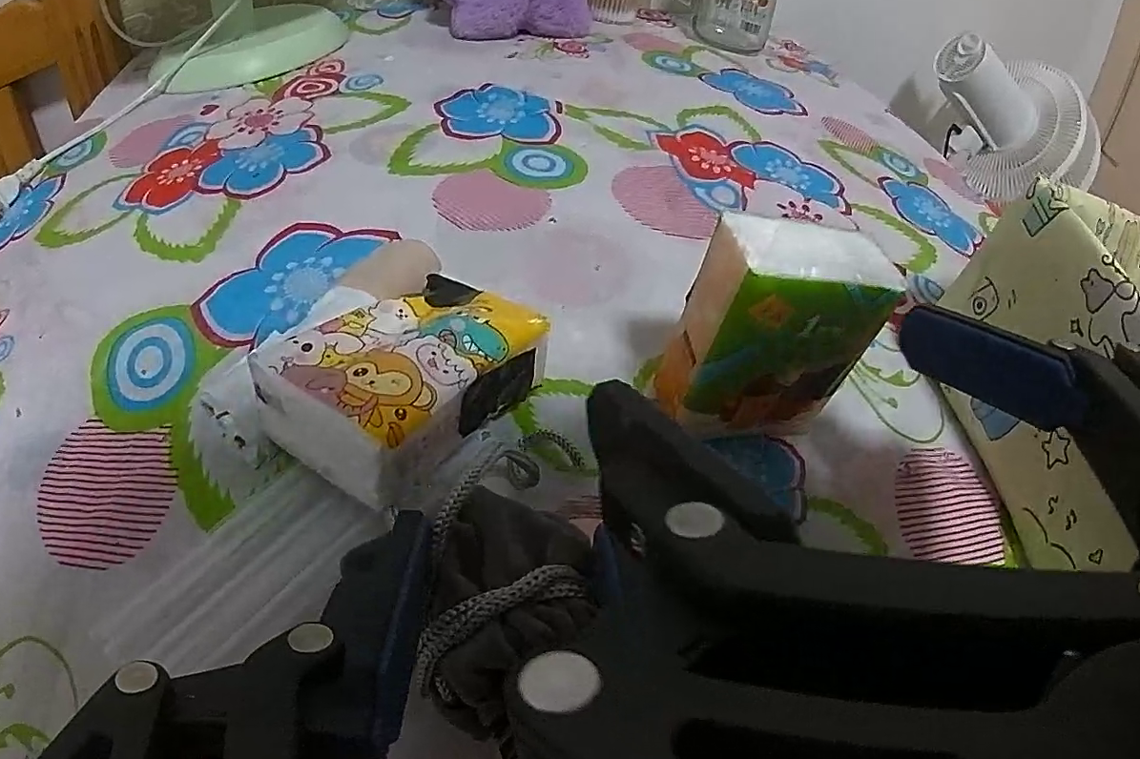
1. Would you be wrong to say the cartoon tissue pack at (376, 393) is in neither the centre nor the right of the picture?
A. no
B. yes
A
2. If the robot kept only the right half of the image, would the cartoon tissue pack still be visible?
A. yes
B. no
B
